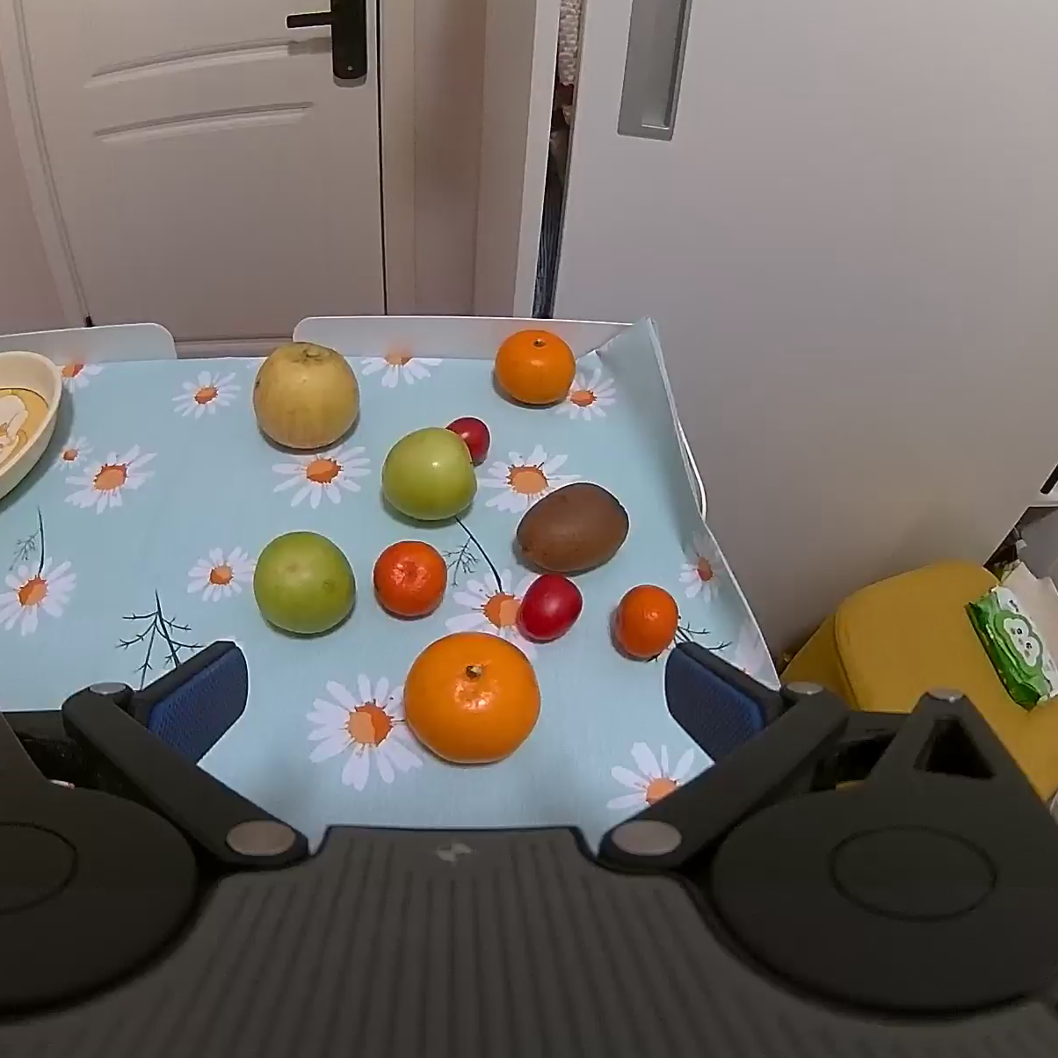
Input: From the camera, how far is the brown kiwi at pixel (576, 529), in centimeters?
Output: 35.8 cm
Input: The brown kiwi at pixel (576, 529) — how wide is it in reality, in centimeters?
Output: 6.3 cm
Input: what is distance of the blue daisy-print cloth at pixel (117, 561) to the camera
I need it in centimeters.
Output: 37.2 cm
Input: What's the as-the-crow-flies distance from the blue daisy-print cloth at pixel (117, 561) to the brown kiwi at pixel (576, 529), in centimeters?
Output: 27.8 cm
